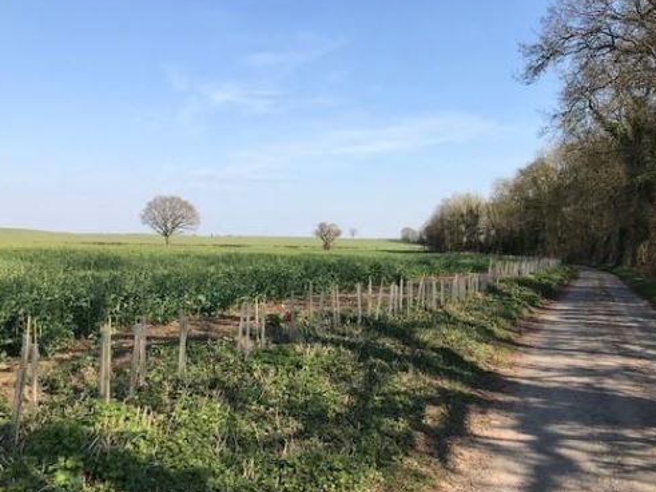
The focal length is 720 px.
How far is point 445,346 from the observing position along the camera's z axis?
13545 millimetres

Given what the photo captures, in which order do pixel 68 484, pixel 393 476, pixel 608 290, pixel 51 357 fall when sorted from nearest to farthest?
pixel 68 484 → pixel 393 476 → pixel 51 357 → pixel 608 290

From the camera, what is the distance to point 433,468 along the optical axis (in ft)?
24.7

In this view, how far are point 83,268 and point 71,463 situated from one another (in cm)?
2517

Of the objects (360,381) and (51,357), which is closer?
(360,381)

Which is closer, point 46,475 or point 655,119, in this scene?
point 46,475

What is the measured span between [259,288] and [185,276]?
3.48m

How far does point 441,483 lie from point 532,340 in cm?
1091

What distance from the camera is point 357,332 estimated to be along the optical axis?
13.0 meters

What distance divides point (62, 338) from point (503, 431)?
27.5ft

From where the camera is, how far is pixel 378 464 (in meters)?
7.23

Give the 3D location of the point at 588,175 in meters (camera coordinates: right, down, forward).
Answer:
(18.96, -5.10, 52.32)

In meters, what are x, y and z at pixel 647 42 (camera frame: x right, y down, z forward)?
(8.89, -5.67, 20.06)

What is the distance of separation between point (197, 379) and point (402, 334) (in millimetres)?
5833

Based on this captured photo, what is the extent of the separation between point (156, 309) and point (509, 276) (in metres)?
24.0

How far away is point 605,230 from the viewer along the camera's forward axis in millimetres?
71671

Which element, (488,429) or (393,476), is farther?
(488,429)

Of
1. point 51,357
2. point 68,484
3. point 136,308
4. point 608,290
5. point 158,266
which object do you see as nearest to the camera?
point 68,484

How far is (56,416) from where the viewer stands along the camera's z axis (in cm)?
684

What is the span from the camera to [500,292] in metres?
26.9

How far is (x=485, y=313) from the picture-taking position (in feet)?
64.3

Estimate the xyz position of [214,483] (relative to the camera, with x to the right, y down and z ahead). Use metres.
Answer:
(-0.92, 1.92, 5.84)

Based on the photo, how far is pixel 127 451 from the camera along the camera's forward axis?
238 inches
